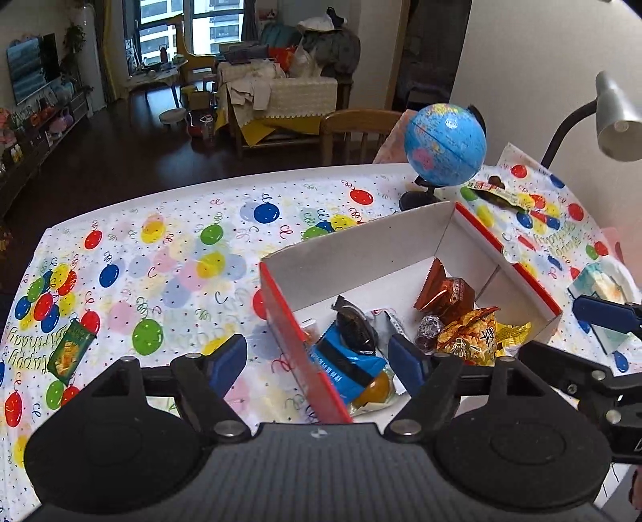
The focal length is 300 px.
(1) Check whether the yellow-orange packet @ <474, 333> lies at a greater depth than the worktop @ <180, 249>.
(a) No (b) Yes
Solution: a
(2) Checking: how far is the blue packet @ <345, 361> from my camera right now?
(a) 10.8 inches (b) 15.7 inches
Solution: a
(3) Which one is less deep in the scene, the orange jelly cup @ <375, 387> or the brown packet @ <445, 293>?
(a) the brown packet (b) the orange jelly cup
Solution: b
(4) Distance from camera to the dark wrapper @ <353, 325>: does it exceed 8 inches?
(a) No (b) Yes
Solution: b
